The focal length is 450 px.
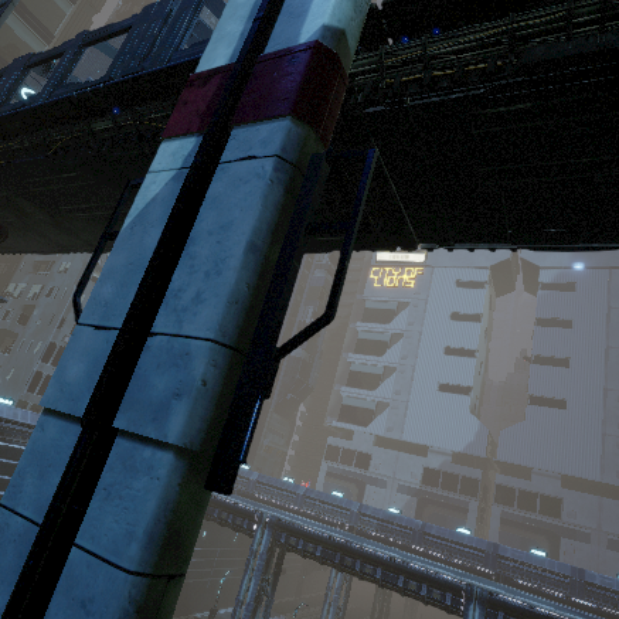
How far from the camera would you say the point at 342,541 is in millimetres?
28063

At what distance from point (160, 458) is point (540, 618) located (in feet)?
87.6

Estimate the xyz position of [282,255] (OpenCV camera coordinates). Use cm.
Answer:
(-26, -51, 436)

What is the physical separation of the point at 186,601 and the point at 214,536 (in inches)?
237

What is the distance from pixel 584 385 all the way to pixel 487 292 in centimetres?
2070

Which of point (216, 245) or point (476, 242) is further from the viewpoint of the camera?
point (476, 242)

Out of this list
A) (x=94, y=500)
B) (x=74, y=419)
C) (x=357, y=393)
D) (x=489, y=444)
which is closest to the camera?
(x=94, y=500)

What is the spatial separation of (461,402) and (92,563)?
69860 millimetres

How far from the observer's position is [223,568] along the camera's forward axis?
47680mm

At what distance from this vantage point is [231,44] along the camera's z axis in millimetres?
5972

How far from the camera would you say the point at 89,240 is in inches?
601

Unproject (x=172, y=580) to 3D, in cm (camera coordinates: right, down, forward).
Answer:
(-108, 212, 352)

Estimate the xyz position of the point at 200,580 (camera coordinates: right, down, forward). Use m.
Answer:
(-10.83, 26.84, 44.67)

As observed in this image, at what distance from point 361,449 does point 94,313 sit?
70712 millimetres

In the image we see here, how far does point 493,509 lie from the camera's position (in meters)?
60.2

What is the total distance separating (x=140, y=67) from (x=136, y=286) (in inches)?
250

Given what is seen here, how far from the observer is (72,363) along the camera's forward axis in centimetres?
456

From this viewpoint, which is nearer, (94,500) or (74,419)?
(94,500)

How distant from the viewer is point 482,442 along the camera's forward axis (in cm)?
6429

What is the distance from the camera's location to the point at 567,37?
556 cm

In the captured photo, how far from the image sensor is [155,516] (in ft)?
11.4

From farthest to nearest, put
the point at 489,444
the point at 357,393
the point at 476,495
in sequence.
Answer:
the point at 357,393, the point at 489,444, the point at 476,495
